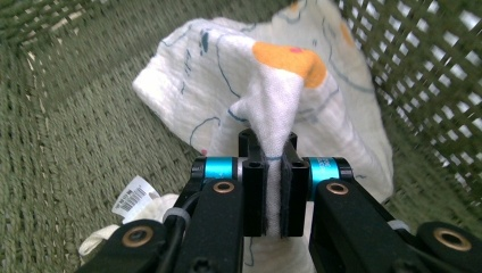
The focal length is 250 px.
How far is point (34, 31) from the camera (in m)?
0.24
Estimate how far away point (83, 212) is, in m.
0.19
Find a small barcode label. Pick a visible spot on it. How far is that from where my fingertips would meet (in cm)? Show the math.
Where the fingertips would meet: at (262, 152), depth ~ 11.4 cm
Small barcode label: at (133, 193), depth ~ 18.2 cm
Ahead = object depth - fingertip depth = 18.2 - 11.4 = 6.8 cm
Right of the fingertips ~ -8.9 cm
Down from the fingertips ~ 3.5 cm
Total distance = sqrt(ahead**2 + right**2 + down**2) = sqrt(6.8**2 + (-8.9)**2 + 3.5**2) = 11.7 cm
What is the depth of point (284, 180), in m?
0.09
